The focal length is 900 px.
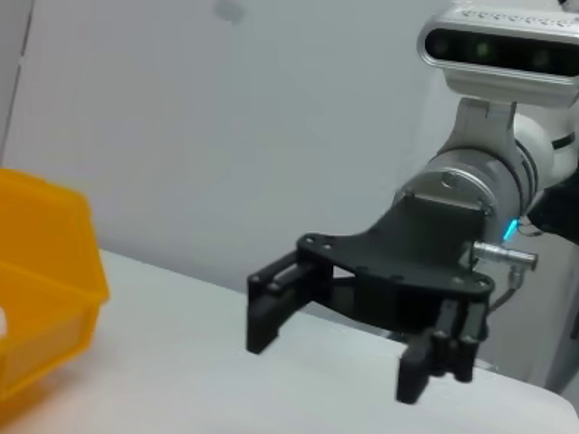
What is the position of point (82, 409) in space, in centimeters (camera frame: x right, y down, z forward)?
(-12.8, 11.9, 55.2)

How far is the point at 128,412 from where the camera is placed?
0.56 m

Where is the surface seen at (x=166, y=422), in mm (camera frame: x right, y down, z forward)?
(-77, 129, 566)

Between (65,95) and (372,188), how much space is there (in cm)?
32.2

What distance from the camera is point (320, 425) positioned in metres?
0.63

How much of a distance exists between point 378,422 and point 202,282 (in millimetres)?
282

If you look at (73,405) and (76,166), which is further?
(76,166)

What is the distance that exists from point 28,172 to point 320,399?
1.376ft

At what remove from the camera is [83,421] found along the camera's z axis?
0.54m

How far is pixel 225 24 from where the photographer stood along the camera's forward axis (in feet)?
2.86

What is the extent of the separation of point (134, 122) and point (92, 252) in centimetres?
34.9

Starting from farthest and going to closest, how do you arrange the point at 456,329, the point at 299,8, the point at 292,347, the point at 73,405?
the point at 299,8 > the point at 292,347 > the point at 73,405 > the point at 456,329

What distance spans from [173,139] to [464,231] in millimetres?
488

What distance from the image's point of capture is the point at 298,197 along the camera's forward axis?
89.7 cm

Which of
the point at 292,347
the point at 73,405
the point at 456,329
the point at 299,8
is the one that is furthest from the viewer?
the point at 299,8

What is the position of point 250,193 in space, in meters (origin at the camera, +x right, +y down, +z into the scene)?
(-0.038, -0.024, 0.900)

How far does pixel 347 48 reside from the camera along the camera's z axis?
869 mm

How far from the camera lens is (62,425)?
0.52 m

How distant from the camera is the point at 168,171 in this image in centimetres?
90.3

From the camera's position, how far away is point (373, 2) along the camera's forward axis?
2.821 feet

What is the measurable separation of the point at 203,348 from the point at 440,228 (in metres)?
0.30

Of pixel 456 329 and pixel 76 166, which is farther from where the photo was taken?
pixel 76 166
